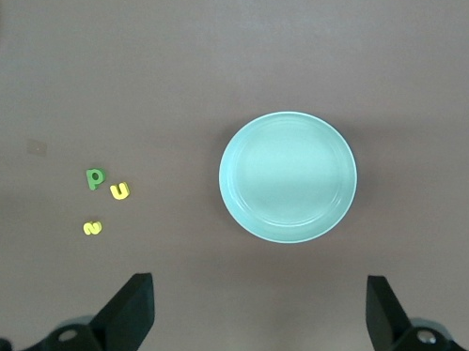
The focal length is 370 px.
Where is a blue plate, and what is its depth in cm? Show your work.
Pixel: (287, 170)
Edge pixels: (219, 177), (356, 177)
Apparent span = 356 − 219 = 137 px
True span ≈ 19.8 cm
Distance from the camera = focal length × true span ÷ apparent span = 370 × 19.8 ÷ 137 = 53.5 cm
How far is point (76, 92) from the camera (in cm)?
52.7
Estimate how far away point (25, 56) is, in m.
0.516
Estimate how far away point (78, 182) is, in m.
0.557
